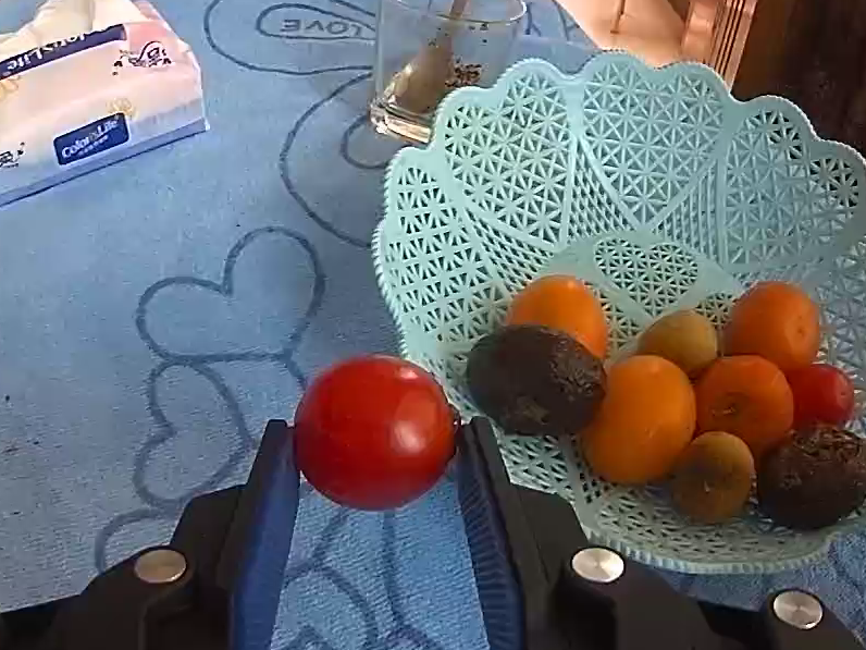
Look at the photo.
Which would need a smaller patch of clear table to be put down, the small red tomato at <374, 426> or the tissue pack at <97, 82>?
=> the small red tomato
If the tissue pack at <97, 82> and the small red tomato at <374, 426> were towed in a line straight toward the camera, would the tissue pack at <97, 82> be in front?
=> no
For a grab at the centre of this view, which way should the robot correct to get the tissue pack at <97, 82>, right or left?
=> left
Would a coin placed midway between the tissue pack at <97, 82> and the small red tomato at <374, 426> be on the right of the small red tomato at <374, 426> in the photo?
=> no
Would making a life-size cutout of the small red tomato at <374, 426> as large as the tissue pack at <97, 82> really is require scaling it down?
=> no
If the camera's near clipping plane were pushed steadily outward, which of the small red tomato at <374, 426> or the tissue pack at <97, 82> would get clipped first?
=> the small red tomato
